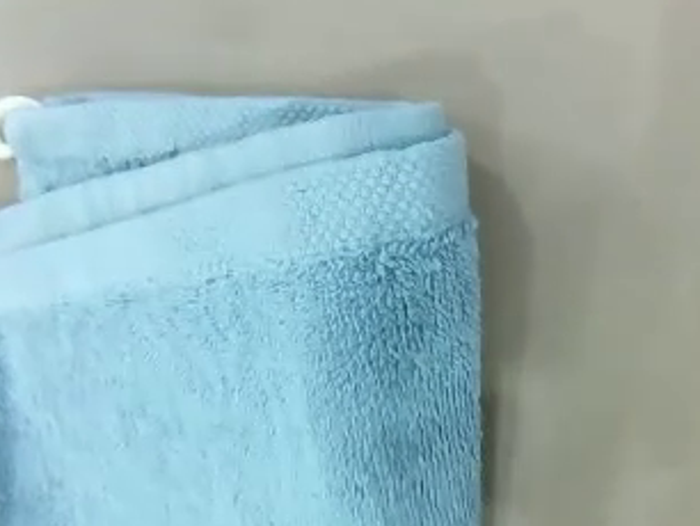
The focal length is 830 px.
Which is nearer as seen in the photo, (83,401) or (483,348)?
(483,348)

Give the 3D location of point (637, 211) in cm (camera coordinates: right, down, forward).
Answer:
(6.7, -1.3, 18.8)

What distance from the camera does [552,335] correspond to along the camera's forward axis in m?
0.197

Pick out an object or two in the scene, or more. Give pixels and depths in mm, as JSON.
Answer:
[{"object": "towel", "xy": [225, 442], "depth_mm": 224}]

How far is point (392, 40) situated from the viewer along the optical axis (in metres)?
0.212

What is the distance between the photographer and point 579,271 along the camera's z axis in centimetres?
19.3

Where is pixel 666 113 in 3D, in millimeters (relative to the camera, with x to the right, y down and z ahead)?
(74, -37, 184)

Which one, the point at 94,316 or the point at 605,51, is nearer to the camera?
the point at 605,51

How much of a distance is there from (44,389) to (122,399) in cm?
3.9

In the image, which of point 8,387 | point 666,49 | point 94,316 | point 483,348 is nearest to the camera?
point 666,49

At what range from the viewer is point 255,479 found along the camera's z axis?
8.67 inches

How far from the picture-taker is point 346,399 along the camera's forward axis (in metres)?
0.201

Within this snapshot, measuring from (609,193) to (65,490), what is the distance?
0.634ft

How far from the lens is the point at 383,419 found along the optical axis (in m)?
0.198

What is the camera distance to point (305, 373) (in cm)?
20.6

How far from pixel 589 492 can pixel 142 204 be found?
146 millimetres

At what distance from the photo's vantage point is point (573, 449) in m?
0.194
